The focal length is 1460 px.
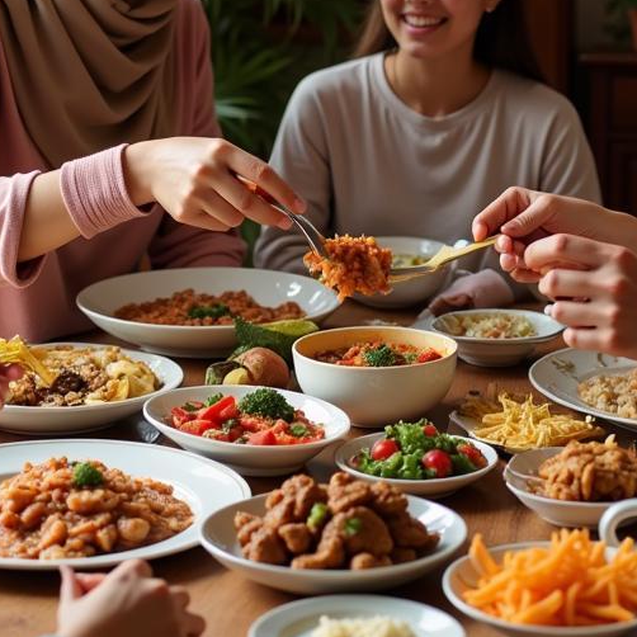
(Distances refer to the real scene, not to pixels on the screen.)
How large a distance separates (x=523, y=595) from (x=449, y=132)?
2.00 meters

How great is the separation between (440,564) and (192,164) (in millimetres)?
737

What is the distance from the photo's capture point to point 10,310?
2.29 meters

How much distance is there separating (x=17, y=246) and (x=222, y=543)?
75 centimetres

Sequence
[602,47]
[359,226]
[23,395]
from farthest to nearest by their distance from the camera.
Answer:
[602,47] > [359,226] > [23,395]

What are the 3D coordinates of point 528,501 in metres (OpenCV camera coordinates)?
(0.22, 0.19, 1.52)

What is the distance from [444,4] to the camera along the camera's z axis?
3082 mm

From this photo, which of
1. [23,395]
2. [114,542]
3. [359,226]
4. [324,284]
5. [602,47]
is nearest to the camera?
[114,542]

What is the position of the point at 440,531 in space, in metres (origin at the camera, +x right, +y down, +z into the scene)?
(0.12, 0.21, 1.48)

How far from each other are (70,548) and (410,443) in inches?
15.7

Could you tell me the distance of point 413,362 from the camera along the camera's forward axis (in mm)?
1895

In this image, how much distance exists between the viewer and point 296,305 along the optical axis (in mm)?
2365

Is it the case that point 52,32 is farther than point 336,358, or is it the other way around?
point 52,32

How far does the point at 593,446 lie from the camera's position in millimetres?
1593

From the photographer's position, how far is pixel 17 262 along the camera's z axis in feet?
6.78

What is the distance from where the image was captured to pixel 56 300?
92.5 inches

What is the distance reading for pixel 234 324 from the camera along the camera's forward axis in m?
2.16

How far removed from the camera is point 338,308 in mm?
2437

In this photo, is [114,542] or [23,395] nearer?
[114,542]

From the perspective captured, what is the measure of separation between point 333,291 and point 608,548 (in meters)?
1.08

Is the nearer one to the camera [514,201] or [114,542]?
[114,542]

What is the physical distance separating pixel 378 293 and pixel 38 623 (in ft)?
3.15

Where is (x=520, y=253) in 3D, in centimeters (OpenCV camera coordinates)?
(29, -9, 206)
